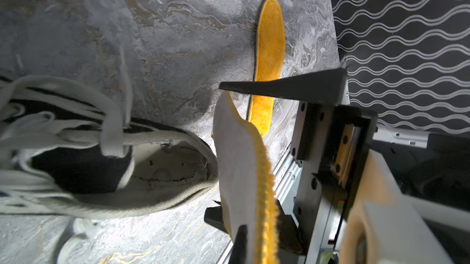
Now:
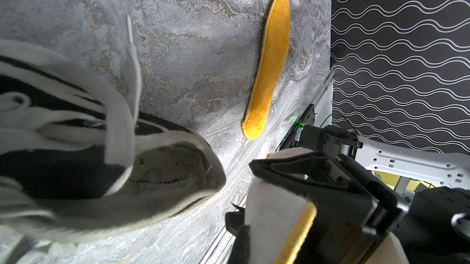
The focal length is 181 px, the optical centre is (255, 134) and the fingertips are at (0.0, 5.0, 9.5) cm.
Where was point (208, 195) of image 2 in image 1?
[206, 187]
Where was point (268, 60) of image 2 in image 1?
[264, 62]
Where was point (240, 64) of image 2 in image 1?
[237, 69]
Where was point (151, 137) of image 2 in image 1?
[140, 135]
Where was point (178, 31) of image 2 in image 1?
[173, 50]
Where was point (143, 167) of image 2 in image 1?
[153, 167]
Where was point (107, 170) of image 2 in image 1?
[115, 167]
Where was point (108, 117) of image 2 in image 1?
[104, 120]
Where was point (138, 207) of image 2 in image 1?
[149, 200]
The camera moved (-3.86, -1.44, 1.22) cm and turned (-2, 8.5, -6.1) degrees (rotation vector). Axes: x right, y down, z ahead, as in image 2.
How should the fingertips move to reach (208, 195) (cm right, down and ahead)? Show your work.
Same point in image 1: (206, 187)
Lens distortion: small
Corrected for the turn = (206, 187) rotated by (2, -8.5, 6.1) degrees = (171, 176)
Parallax in x = 171 - 208 = -37 px
Pixels from centre = 171 - 255 = -84 px
Depth = (focal length · move right - pixels from centre · move ahead) / parallax = (181 · (-3.86) - (-84) · 1.22) / (-37) = (-698.66 - (-102.48)) / (-37) = -596.18 / (-37) = 16.1 cm
Right of the camera ≈ -4.2 cm
Down from the camera ≈ 5.1 cm
Offset = (right, down, depth) - fingertips = (-4.2, 5.1, 16.1) - (0.0, 5.0, 9.5) = (-4.2, 0.1, 6.6) cm
Between the fingers? no
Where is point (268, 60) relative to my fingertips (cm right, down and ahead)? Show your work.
Same point in image 1: (264, 62)
Lens distortion: small
Corrected for the turn = (264, 62) rotated by (2, -8.5, 6.1) degrees = (245, 54)
Parallax in x = 245 - 268 = -23 px
Pixels from centre = 245 - 255 = -10 px
Depth = (focal length · move right - pixels from centre · move ahead) / parallax = (181 · (-3.86) - (-10) · 1.22) / (-23) = (-698.66 - (-12.2)) / (-23) = -686.46 / (-23) = 29.8 cm
Right of the camera ≈ 2.2 cm
Down from the camera ≈ -11.4 cm
Offset = (right, down, depth) - fingertips = (2.2, -11.4, 29.8) - (0.0, 5.0, 9.5) = (2.2, -16.4, 20.3) cm
Between the fingers? no
